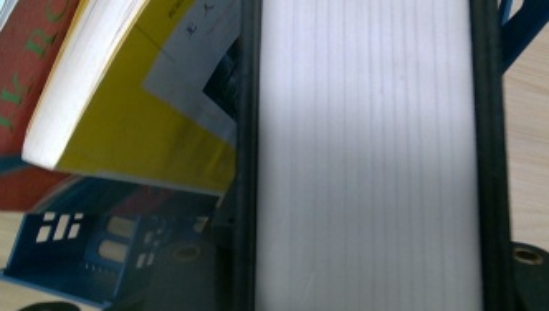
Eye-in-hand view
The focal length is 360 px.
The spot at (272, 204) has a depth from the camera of 6 centimetres.
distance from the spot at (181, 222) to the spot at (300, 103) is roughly 29 centimetres
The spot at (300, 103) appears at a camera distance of 6 centimetres.
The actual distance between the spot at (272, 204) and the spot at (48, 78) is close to 11 centimetres.
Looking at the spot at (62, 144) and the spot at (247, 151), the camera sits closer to the spot at (247, 151).
